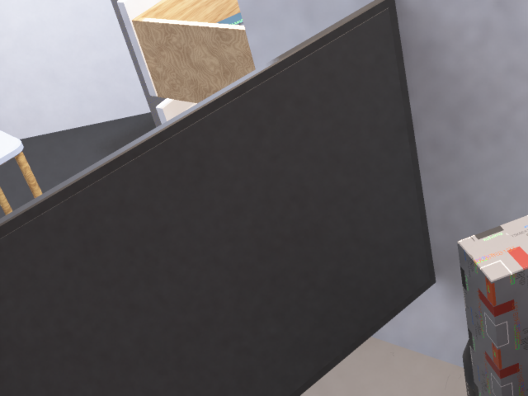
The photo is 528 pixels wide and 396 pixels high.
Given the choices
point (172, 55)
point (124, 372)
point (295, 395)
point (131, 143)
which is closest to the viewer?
point (131, 143)

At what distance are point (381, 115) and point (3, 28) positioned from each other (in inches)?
109.76

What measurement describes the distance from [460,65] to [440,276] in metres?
0.27

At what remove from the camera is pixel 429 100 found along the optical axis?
72.4cm

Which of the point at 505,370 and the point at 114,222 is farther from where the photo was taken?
the point at 505,370

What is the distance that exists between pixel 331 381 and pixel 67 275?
48.0 centimetres

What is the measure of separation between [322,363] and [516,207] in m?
0.24

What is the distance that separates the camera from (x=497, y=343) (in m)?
0.61

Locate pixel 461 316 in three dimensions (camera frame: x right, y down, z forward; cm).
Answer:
(21.7, 13.0, 87.4)

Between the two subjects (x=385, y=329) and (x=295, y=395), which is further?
(x=385, y=329)

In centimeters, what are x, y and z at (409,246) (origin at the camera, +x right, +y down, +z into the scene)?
(14.8, 4.9, 80.6)

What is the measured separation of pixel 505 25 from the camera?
63.5 cm

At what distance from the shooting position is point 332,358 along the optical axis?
0.79 metres

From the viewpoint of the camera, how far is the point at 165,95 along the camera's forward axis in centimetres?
99.1

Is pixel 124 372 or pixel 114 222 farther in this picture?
pixel 124 372

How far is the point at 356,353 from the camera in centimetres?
98.2

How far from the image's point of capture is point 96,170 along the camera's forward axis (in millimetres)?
549

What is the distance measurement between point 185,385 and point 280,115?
241 millimetres

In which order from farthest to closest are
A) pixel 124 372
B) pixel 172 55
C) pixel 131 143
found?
pixel 172 55 → pixel 124 372 → pixel 131 143

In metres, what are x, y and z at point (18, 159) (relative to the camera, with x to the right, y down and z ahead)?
(-0.742, -0.116, 2.406)

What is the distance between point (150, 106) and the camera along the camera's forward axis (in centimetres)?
245.8

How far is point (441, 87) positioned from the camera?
27.86 inches

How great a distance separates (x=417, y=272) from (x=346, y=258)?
0.383 feet
